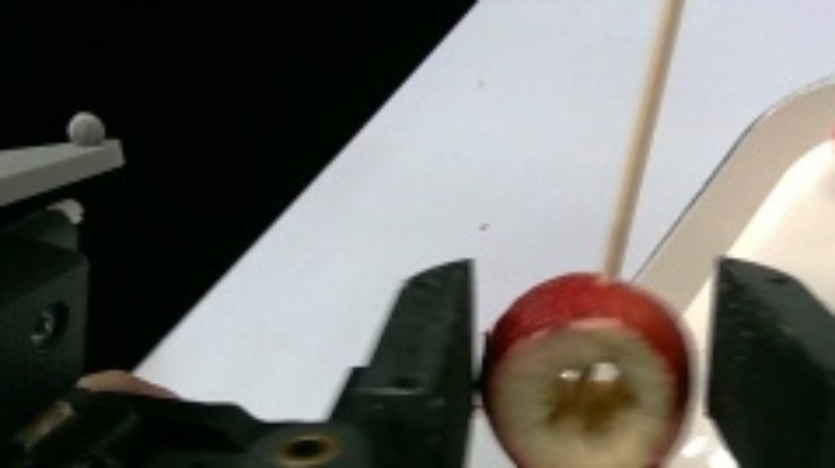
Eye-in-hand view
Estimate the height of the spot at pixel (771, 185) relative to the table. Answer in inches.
0.0 inches.
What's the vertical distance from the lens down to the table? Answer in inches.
6.2 inches.
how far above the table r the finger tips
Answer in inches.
3.4 inches.
